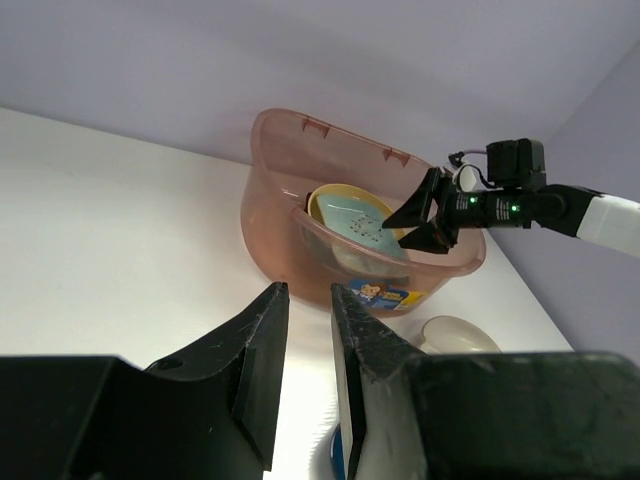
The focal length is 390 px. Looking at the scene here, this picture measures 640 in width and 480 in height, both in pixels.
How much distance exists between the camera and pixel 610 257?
0.799 metres

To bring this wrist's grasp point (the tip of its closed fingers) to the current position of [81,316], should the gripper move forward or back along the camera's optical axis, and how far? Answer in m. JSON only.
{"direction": "forward", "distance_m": 0.278}

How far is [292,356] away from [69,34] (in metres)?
0.554

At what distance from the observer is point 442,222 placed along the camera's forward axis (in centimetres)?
57.7

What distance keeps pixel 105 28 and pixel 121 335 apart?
44.3cm

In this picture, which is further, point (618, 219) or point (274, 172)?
point (274, 172)

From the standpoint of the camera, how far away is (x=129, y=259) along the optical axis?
1.660ft

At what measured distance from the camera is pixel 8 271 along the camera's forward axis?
1.400 ft

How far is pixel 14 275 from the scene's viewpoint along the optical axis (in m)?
0.427

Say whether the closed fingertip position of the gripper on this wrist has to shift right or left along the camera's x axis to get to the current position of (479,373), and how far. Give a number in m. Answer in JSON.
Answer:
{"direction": "right", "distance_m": 0.019}

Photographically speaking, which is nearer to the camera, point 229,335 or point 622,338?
point 229,335

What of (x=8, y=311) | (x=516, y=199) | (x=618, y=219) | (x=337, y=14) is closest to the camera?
(x=8, y=311)

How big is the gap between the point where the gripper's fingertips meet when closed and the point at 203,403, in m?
0.098

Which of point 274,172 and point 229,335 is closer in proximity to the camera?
point 229,335

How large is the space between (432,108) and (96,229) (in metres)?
0.651

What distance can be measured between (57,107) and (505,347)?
876mm

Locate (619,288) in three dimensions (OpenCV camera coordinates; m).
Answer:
(0.599, 0.086, 0.781)

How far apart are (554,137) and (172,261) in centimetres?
90.6

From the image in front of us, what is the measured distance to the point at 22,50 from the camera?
1.819 feet

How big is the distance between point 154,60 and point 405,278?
0.508 metres

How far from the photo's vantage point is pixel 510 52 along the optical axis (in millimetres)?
749

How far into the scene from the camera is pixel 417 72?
2.403 ft

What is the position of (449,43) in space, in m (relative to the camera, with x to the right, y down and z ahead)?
(0.230, -0.368, 0.705)

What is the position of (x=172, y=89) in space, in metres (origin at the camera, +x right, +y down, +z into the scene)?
(-0.249, -0.259, 0.644)

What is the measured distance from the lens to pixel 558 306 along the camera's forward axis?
88.3 cm

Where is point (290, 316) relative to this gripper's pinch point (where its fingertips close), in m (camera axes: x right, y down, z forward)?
(-0.040, 0.085, 0.412)

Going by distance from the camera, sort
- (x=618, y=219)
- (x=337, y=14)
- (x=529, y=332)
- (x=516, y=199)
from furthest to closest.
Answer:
(x=529, y=332) → (x=337, y=14) → (x=516, y=199) → (x=618, y=219)
